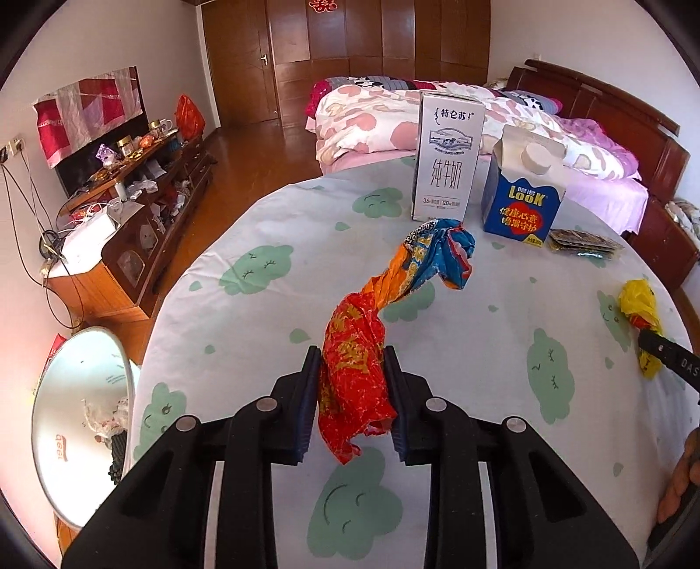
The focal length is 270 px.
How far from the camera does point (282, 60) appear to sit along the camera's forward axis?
2177 millimetres

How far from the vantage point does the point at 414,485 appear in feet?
0.37

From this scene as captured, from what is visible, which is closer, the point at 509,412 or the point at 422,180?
the point at 509,412

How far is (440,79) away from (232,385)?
3725 mm

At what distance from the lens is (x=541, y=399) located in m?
0.14

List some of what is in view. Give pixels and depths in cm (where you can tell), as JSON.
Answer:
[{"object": "white round bin", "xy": [79, 420]}, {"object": "red-orange wrapper", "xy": [363, 350], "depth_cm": 10.1}, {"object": "flat dark packets", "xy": [584, 245]}, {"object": "table", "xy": [481, 350], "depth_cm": 16.6}, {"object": "cloud-print cloth", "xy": [263, 228], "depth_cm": 25.2}, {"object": "white cap", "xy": [537, 158], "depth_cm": 18.0}]

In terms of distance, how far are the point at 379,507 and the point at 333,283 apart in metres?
0.16

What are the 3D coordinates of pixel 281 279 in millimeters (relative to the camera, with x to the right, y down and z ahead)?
(-55, -6, 211)

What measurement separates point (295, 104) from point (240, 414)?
3458mm

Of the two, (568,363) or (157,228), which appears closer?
(568,363)

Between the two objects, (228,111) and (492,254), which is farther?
(228,111)

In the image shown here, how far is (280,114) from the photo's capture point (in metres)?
2.72

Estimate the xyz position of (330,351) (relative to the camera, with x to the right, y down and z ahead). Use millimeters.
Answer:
(-8, 25, 105)

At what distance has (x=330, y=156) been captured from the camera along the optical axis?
77.6cm

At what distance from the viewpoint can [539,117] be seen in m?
1.04

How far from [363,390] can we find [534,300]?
184 mm

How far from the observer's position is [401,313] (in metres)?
0.19

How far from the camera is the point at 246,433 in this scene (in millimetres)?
61
